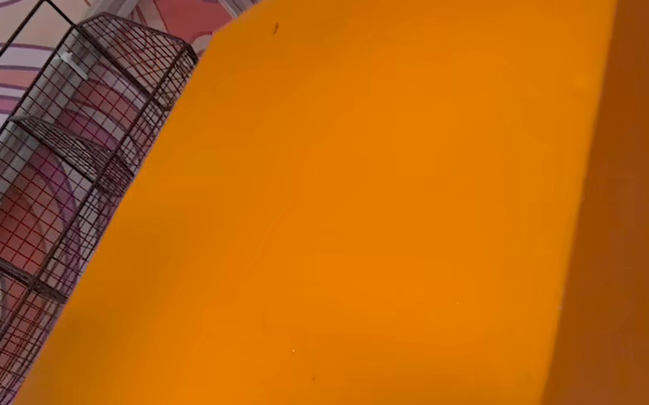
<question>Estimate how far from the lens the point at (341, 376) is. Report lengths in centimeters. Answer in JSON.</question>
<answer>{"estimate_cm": 12.8}</answer>
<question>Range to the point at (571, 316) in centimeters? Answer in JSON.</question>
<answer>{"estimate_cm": 10.7}</answer>
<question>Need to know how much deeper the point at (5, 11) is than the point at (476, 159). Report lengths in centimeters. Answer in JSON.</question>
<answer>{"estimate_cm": 47.6}</answer>
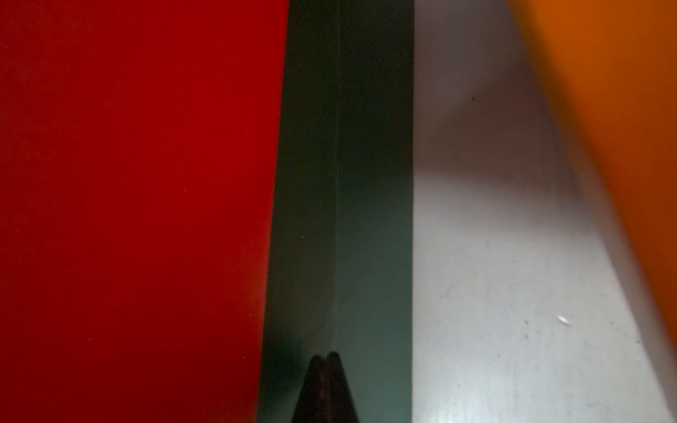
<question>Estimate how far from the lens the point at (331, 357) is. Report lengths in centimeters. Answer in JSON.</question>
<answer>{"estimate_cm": 9.0}</answer>
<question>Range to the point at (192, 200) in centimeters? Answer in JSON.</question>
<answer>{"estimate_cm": 6.5}</answer>
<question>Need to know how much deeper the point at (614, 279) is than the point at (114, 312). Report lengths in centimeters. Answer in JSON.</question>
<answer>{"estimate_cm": 6.1}</answer>
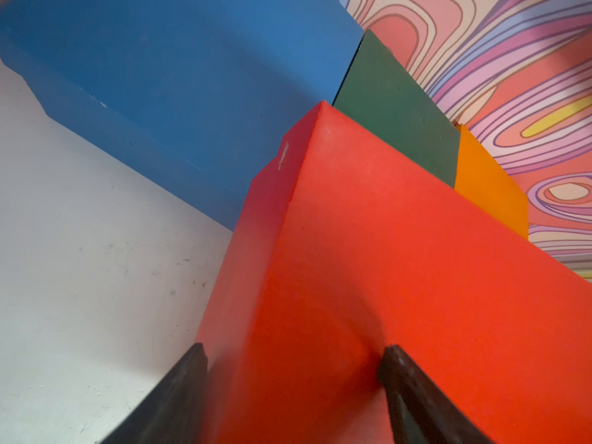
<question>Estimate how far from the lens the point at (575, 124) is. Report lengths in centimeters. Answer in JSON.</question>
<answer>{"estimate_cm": 43.9}</answer>
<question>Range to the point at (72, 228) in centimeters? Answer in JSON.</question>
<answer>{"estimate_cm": 25.4}</answer>
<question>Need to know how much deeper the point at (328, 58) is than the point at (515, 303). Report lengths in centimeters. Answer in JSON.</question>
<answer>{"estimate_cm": 19.3}</answer>
